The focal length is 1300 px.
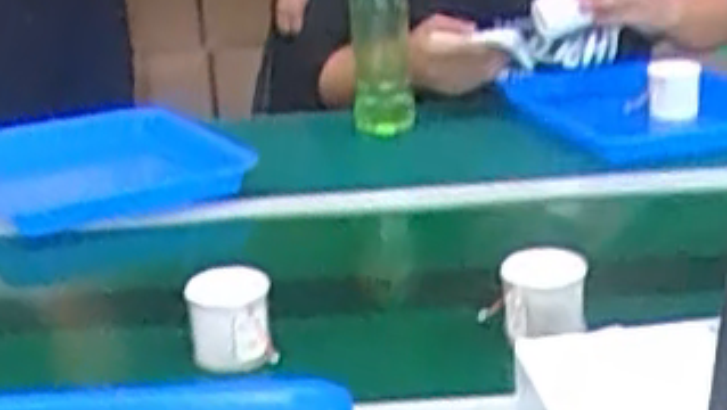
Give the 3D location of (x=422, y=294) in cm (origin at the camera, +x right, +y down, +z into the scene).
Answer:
(4.6, 7.1, 102.3)

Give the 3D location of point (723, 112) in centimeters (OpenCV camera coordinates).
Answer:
(36.5, -9.4, 132.6)

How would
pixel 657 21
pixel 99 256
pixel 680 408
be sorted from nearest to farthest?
pixel 680 408 → pixel 99 256 → pixel 657 21

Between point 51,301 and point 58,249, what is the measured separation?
5.2 centimetres

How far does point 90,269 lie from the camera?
47.80 inches

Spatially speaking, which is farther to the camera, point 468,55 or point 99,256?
point 468,55

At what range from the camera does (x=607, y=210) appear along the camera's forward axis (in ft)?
4.12

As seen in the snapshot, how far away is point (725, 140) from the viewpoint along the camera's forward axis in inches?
52.72

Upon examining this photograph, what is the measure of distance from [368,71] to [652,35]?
15.76 inches

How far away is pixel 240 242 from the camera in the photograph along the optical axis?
3.977 ft

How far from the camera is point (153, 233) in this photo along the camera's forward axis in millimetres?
1180

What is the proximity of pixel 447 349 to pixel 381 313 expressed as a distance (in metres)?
0.06

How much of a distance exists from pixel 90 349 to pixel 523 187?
0.44 m

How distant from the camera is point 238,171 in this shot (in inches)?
51.94

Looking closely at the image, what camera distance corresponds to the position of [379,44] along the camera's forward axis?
1.59 m

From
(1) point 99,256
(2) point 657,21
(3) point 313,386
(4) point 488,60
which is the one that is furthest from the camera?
(2) point 657,21

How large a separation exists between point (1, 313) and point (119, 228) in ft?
0.56

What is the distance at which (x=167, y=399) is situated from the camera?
0.80 meters

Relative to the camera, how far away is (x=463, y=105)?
163.6 cm

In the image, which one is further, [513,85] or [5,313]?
[513,85]

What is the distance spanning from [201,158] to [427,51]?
0.33 m

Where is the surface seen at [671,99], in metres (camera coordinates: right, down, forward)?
(0.325, -0.112, 1.381)

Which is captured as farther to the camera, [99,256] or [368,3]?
[368,3]
